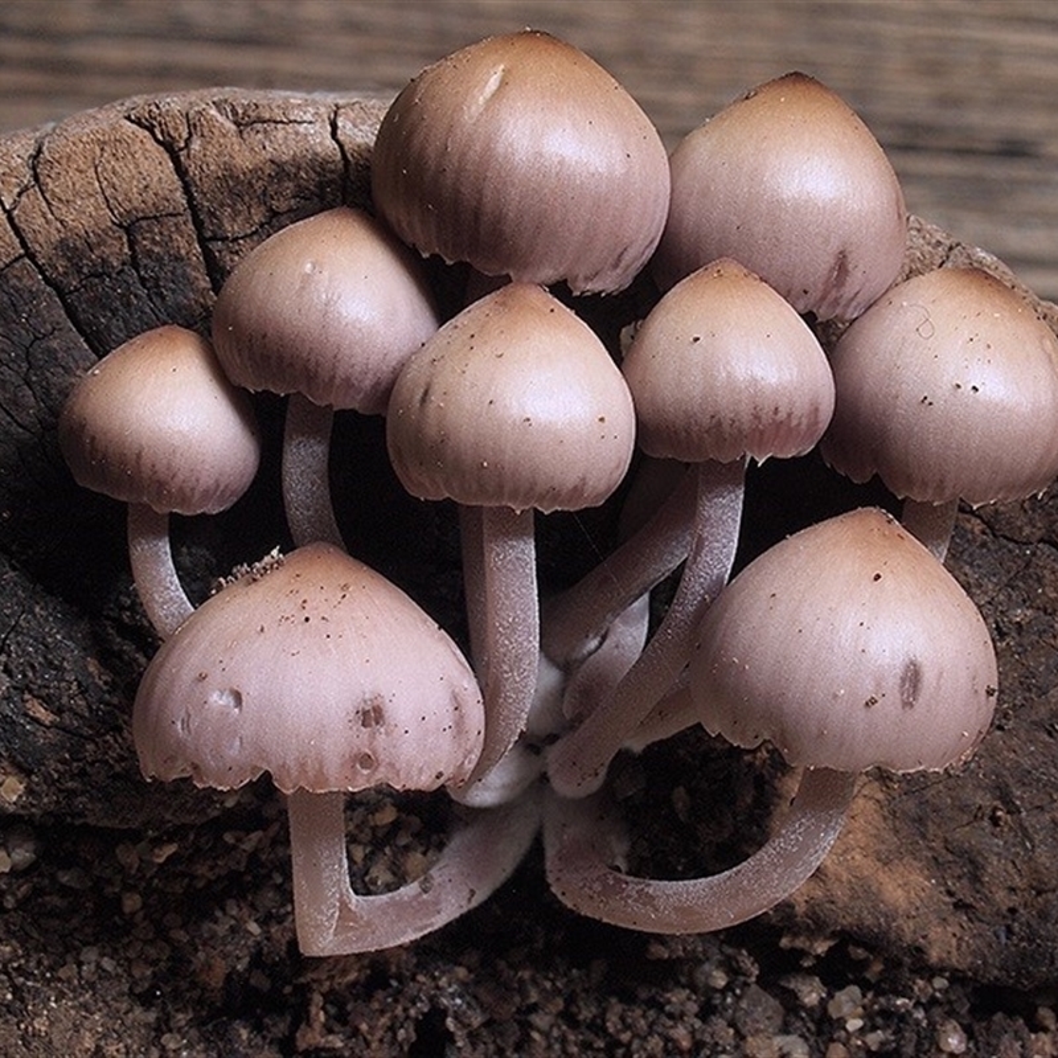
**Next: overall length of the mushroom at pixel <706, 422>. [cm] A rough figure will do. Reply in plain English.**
Around 4 cm, longest side.

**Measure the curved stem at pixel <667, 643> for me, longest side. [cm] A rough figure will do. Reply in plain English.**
It's 3 cm long.

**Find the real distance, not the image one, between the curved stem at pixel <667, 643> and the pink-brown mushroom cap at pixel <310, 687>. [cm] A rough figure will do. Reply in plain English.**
Somewhere around 3 cm.

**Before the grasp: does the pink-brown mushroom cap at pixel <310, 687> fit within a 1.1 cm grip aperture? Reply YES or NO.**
NO.

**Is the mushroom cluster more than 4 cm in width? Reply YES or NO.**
YES.

